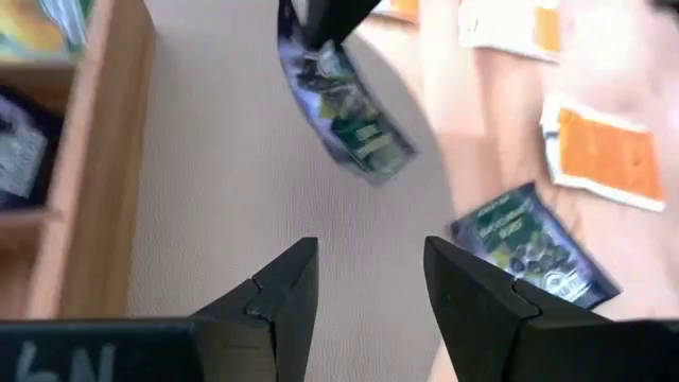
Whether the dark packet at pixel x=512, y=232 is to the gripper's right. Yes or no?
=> yes
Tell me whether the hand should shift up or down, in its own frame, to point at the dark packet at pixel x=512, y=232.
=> down
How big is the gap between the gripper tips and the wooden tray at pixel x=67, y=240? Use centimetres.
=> ~11.0 cm
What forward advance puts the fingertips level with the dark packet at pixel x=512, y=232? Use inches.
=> ~3.1 in
